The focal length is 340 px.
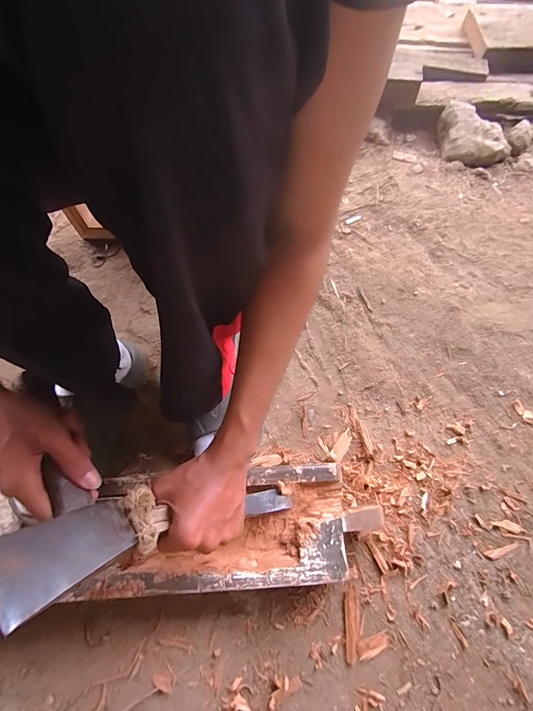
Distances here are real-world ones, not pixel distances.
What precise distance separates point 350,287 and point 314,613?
1.661 ft

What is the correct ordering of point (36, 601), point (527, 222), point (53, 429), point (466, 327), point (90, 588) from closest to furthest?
point (36, 601) → point (53, 429) → point (90, 588) → point (466, 327) → point (527, 222)

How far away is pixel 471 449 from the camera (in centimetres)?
52.1

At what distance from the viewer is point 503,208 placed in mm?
695

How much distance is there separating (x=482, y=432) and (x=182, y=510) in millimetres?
457

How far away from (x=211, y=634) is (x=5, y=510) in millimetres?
306

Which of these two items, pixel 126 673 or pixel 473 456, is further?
pixel 473 456

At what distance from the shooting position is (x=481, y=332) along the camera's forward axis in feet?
1.932

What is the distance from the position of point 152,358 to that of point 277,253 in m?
0.366

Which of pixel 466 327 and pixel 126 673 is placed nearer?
pixel 126 673

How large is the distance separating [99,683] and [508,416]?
660 millimetres

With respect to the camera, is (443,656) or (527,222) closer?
(443,656)

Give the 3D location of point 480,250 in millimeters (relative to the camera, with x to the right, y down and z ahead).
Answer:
(406, -198, 652)

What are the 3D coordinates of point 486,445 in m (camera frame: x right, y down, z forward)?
(0.333, 0.136, 0.523)

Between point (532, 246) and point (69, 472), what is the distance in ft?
2.715

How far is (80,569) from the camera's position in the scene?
28.6cm

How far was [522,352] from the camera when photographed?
1.887 feet

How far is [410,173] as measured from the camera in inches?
29.05

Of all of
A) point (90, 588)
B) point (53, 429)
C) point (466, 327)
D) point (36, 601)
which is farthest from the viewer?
point (466, 327)

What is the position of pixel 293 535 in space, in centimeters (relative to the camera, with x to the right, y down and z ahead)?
(3.4, 22.5, 43.2)

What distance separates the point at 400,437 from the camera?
20.95 inches

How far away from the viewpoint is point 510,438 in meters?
0.524

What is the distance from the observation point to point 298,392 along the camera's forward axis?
0.563 meters
